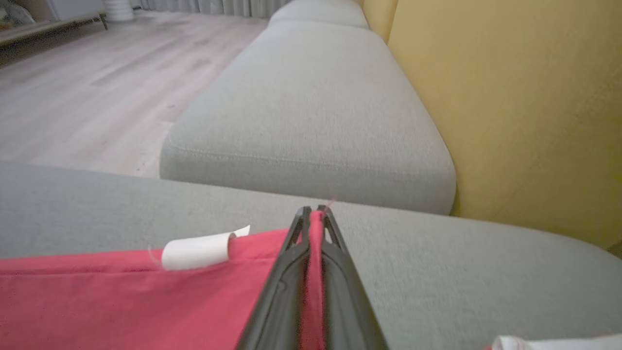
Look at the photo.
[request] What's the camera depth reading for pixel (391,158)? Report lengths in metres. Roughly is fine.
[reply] around 0.41 metres
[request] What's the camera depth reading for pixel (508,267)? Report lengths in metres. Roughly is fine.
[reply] around 0.24 metres
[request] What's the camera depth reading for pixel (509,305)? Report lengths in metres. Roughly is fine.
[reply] around 0.21 metres
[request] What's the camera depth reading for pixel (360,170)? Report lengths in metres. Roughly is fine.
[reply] around 0.40 metres
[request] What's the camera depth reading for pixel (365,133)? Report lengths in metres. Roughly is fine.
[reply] around 0.44 metres
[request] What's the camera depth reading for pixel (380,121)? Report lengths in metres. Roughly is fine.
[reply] around 0.47 metres
